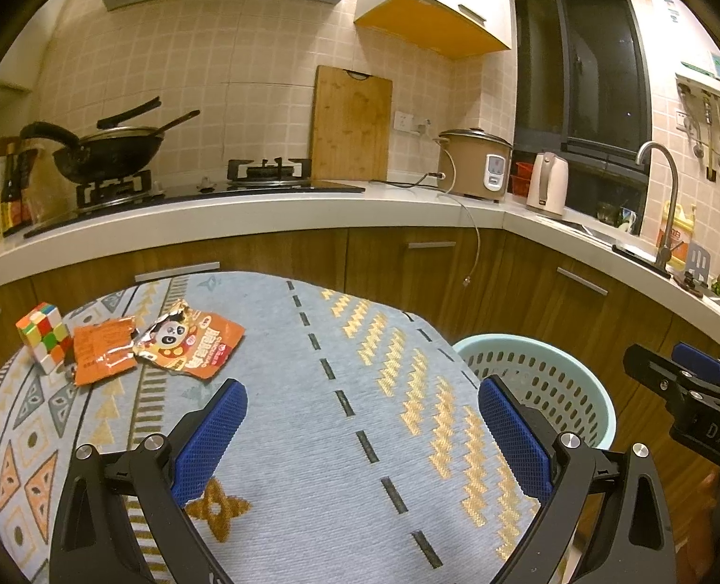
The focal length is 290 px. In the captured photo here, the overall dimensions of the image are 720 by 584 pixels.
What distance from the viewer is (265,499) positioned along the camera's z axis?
12.8cm

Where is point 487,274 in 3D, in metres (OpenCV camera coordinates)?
(0.358, -0.051, 0.760)

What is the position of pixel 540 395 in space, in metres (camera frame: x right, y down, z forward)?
(0.313, 0.177, 0.408)

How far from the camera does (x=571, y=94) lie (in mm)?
805

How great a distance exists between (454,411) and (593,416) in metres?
0.29

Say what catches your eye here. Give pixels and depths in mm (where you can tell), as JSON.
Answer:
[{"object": "orange panda snack wrapper", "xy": [190, 346], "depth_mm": 238}, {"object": "patterned cloth", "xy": [317, 412], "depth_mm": 195}, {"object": "torn orange wrapper", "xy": [102, 351]}]

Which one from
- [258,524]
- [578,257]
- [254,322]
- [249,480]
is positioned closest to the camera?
[258,524]

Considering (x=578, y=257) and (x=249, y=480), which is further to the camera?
(x=578, y=257)

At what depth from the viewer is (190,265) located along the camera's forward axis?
386mm

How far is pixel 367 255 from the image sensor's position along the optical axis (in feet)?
1.80

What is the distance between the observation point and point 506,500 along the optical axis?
13.0 centimetres

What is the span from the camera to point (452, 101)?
108.0 cm

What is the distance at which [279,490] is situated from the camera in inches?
5.35

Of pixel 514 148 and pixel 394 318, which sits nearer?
pixel 394 318

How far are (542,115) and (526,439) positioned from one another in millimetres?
1535

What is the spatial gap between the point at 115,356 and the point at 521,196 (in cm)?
140.5

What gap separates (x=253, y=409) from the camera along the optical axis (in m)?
0.19

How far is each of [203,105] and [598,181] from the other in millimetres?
1500
